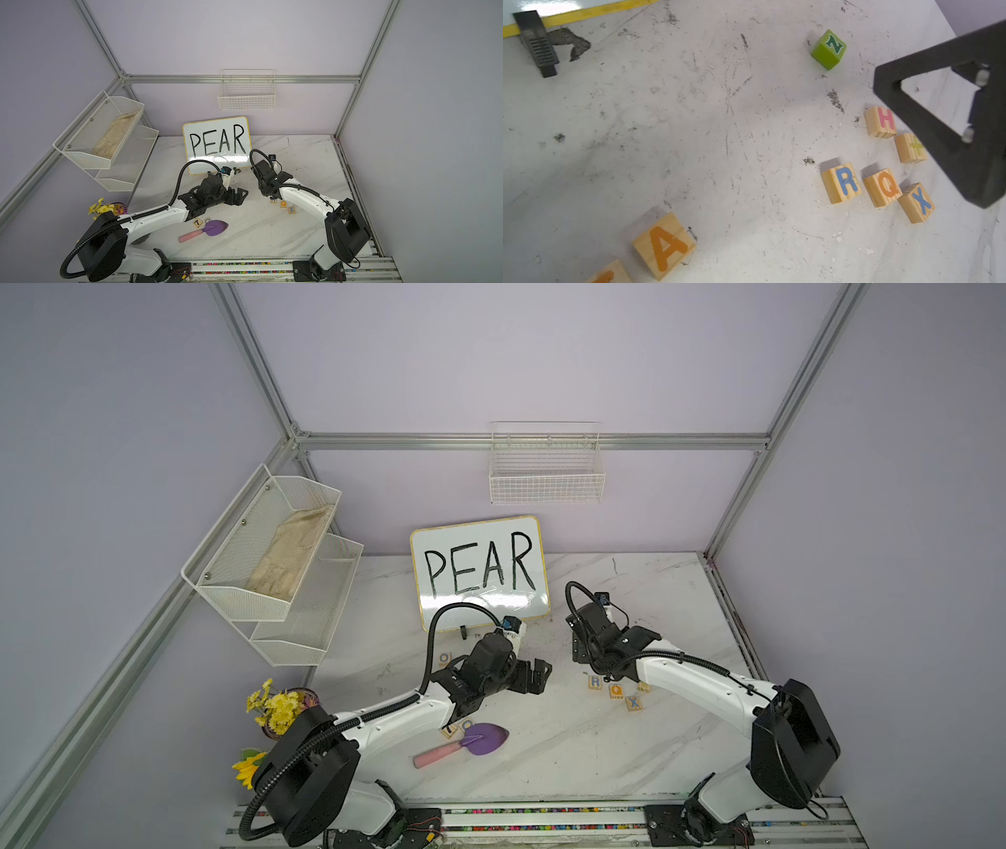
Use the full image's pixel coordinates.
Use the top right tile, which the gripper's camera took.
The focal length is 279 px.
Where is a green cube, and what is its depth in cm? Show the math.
Pixel: (829, 48)
Edges: (817, 39), (839, 61)
Apparent size = sqrt((839 - 817)^2 + (61 - 39)^2) = 31 px
Physical size: about 3.4 cm
Depth = focal length * physical size / apparent size = 279 * 3.4 / 31 = 30.6 cm
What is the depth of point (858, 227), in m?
0.27
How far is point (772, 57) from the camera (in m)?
0.30
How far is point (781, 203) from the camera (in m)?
0.24
